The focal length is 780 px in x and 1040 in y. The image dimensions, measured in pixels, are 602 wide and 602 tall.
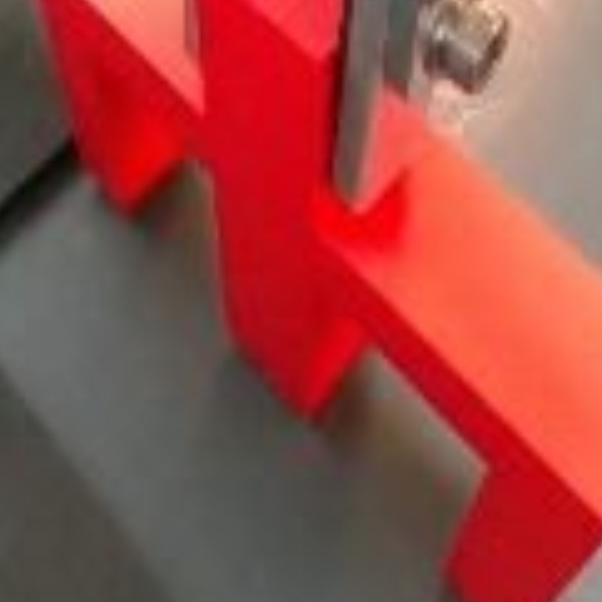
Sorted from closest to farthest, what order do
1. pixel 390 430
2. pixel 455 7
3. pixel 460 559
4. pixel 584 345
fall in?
1. pixel 455 7
2. pixel 584 345
3. pixel 460 559
4. pixel 390 430

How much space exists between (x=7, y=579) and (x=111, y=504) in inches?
1.75

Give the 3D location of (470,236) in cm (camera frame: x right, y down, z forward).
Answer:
(3.4, -1.0, 15.9)

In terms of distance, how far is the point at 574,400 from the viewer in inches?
5.72

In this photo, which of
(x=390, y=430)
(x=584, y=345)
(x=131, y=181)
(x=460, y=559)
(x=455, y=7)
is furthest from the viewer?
(x=131, y=181)

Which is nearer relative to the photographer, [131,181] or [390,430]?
[390,430]

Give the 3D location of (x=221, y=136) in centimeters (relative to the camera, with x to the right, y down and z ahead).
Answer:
(-1.8, -2.7, 16.9)

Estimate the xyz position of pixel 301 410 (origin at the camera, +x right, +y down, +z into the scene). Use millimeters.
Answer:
(0, 21, 207)

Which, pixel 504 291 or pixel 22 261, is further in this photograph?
pixel 22 261

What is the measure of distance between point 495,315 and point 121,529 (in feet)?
0.34

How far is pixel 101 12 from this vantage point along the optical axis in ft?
0.60

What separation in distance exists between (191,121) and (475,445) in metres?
0.08

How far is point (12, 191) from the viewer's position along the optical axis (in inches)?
9.39

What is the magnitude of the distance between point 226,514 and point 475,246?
83 mm

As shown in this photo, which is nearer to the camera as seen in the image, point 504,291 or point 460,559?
point 504,291

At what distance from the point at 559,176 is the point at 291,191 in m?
0.12

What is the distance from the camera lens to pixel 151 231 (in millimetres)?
233

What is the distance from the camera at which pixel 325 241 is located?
0.16 m

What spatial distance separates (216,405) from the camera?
0.690 feet

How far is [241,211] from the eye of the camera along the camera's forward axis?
0.597 ft

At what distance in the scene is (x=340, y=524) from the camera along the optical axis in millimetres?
198

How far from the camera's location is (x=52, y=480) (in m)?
0.19

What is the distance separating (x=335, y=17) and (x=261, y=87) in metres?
0.02
